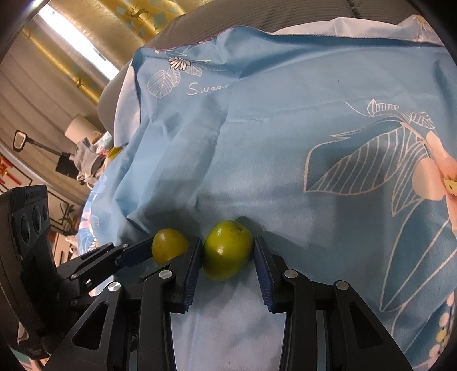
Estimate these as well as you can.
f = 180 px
The distance between the camera and the green fruit at pixel (227, 247) comes out to 4 in.
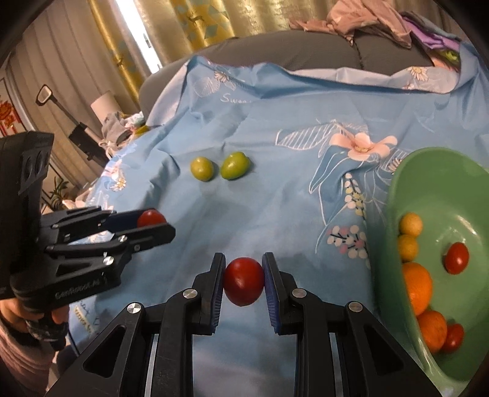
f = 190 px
The distance between the camera and the blue flowered cloth comes out to 9 in.
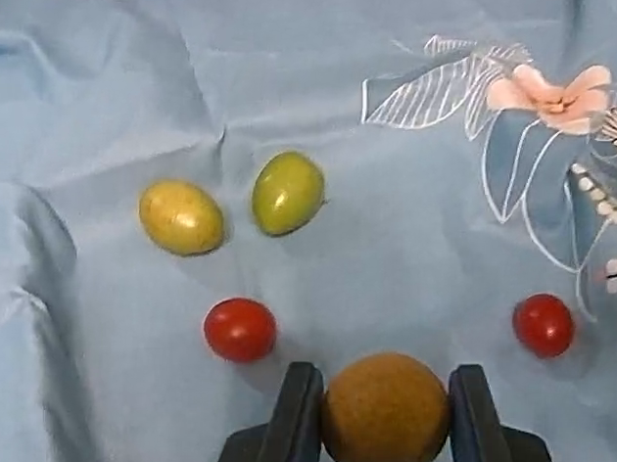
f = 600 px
The distance between the camera and the cherry tomato at pixel (241, 327) comes out to 10 in.
